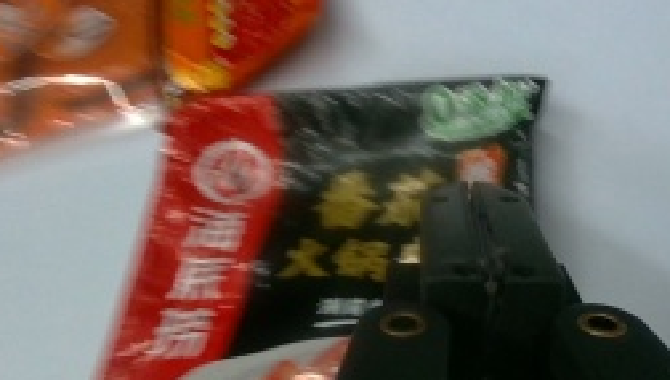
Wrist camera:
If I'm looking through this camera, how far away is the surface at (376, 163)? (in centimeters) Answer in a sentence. In this image, the depth of the surface at (376, 163) is roughly 21.3 centimeters.
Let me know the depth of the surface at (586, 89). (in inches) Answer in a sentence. The range from the camera to the surface at (586, 89) is 8.7 inches.
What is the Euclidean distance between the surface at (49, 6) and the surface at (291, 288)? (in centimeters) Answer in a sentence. As the crow flies, the surface at (49, 6) to the surface at (291, 288) is 22.2 centimeters.
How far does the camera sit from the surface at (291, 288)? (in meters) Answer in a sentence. From the lens, the surface at (291, 288) is about 0.195 meters away.
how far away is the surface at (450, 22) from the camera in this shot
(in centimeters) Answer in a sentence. The surface at (450, 22) lies at roughly 26.1 centimeters from the camera.
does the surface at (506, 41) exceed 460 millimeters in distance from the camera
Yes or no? no
